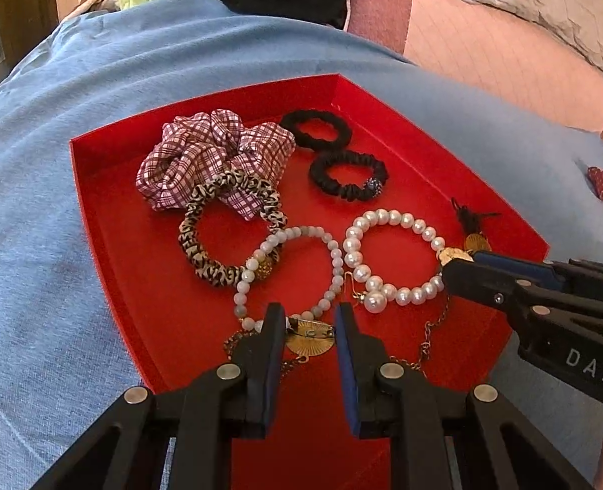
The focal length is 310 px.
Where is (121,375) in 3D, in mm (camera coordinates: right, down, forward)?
(-82, 60, 113)

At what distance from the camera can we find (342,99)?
0.27 meters

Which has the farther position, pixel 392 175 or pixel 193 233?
pixel 392 175

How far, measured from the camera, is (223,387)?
0.235 ft

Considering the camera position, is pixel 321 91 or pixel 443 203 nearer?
pixel 443 203

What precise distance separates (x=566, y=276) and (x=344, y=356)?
126mm

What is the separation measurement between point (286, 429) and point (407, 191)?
7.14 inches

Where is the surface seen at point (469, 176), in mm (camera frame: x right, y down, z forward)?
(126, -50, 202)

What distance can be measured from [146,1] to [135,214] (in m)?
0.47

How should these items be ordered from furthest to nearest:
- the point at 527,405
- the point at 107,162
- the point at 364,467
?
the point at 107,162 → the point at 527,405 → the point at 364,467

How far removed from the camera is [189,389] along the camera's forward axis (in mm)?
70

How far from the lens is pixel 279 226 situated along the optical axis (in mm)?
163

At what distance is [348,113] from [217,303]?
0.21 meters

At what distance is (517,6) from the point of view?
0.35 m

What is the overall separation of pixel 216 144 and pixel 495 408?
0.19 metres

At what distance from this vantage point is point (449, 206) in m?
0.22

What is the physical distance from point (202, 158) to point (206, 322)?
0.292 ft

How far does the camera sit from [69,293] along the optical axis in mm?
129

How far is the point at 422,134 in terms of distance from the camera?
0.22 meters

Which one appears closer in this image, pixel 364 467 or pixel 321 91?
pixel 364 467

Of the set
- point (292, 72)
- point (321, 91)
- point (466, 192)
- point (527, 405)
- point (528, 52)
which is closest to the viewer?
point (527, 405)

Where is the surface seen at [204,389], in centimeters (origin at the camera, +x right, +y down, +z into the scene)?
(-2.5, 3.7, 7.1)

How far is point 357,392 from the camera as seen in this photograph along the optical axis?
0.242ft
